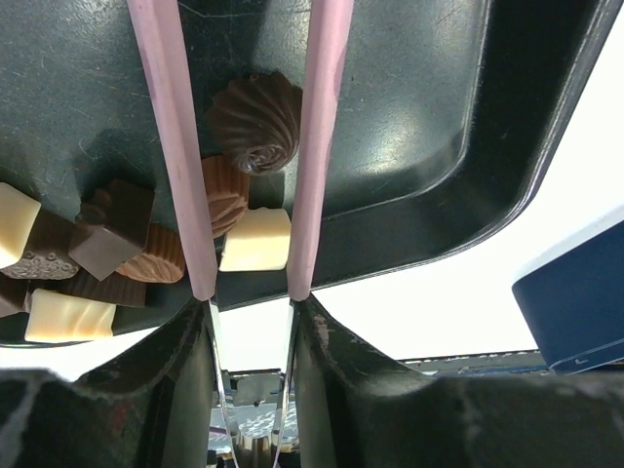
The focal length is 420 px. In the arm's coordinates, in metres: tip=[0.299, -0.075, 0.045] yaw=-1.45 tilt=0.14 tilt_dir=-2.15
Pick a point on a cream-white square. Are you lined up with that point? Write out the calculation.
Cream-white square: at (255, 240)
Spot straight below the gripper: (248, 245)
Gap right in the picture ≈ 0.003 m
Gap up in the picture ≈ 0.003 m
Picture right, in the arm's axes = (cos(yaw), sin(yaw)) = (cos(-1.45), sin(-1.45)) = (0.121, -0.993)
Picture up, in the arm's axes = (-sin(yaw), cos(yaw)) = (0.993, 0.121)
Move = gap right × picture right + gap up × picture up = 0.003 × (0.121, -0.993) + 0.003 × (0.993, 0.121) = (0.003, -0.003) m
Goal = tip + move = (0.299, -0.075) + (0.003, -0.003) = (0.302, -0.078) m
Length of the move = √(0.003² + (-0.003)²) = 0.004 m
Lined up (within 0.02 m)? 0.004 < 0.02, so yes
